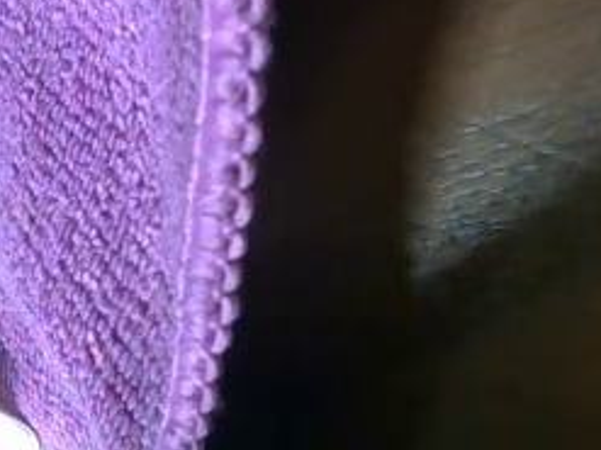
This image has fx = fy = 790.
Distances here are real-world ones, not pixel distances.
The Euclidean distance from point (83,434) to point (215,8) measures 5.8 centimetres.
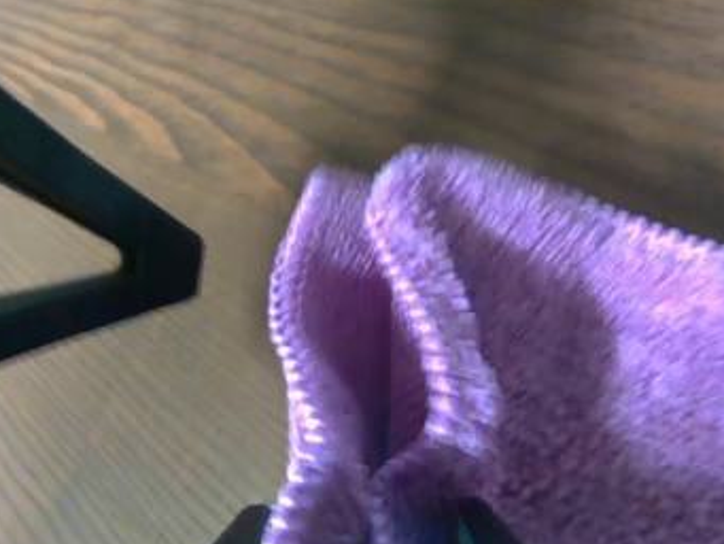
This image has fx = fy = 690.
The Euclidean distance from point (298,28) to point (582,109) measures 12.4 centimetres.
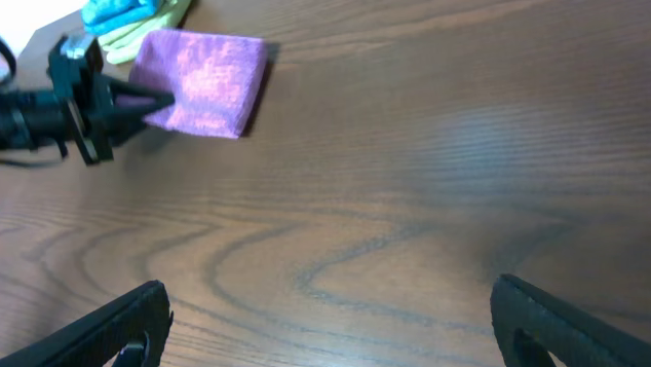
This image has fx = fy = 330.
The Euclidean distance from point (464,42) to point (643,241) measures 19.0 centimetres.
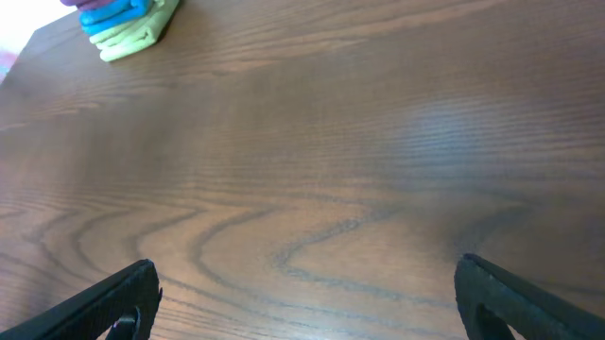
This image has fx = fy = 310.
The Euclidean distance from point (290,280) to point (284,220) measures 5.2 centimetres.
